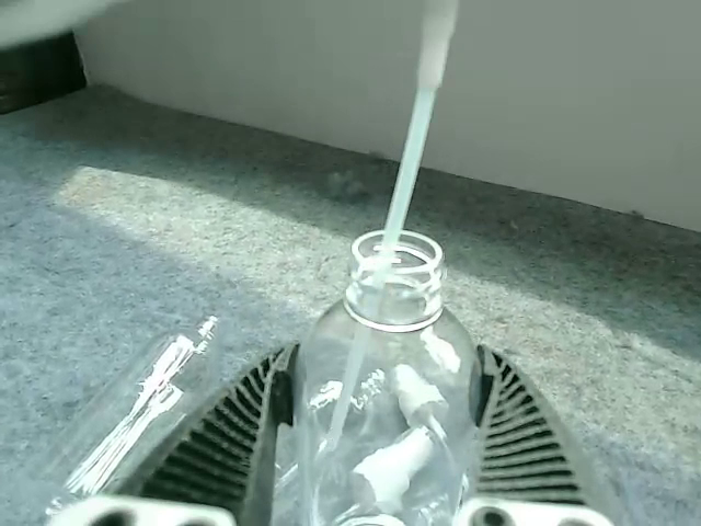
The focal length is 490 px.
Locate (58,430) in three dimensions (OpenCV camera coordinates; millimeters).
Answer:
(-150, 82, 244)

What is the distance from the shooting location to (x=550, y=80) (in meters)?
0.407

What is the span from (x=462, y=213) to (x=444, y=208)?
1.7 centimetres

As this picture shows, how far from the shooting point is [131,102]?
2.132ft

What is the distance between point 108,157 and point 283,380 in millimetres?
484

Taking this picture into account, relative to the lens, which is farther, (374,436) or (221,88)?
(221,88)

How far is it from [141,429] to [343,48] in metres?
0.385

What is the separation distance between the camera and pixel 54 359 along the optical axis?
28.1cm

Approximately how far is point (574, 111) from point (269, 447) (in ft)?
1.319

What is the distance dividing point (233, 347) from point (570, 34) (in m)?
0.341

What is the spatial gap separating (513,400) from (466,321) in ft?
0.703

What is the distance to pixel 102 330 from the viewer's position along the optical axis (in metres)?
0.301

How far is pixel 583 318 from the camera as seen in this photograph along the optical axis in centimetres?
31.8

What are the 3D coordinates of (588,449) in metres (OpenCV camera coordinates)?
(0.109, 0.090, 0.240)

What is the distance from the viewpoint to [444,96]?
0.457 meters

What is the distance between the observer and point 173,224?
40.4 centimetres

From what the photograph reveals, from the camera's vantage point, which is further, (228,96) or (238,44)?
(228,96)

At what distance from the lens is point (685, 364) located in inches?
11.32

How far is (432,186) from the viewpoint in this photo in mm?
465

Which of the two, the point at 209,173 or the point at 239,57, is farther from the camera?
the point at 239,57

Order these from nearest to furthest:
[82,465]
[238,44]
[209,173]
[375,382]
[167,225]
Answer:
[375,382], [82,465], [167,225], [209,173], [238,44]

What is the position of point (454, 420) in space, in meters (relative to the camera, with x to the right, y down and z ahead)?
(0.021, 0.035, 0.112)

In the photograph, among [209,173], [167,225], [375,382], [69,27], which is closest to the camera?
[375,382]
